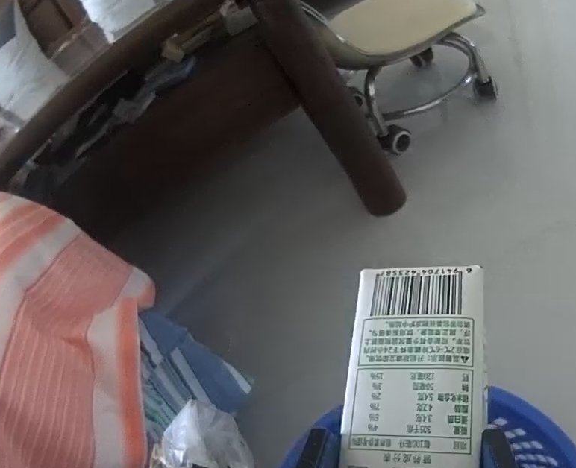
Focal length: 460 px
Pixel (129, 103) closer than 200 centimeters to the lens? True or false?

true

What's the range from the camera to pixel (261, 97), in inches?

Approximately 35.6 inches.

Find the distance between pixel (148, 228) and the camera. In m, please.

About 1.145 meters.

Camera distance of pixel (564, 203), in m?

Close to 0.626 meters.

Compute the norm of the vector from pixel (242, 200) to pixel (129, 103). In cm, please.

Somewhere around 33.1 centimeters.

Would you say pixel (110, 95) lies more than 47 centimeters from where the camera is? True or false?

true

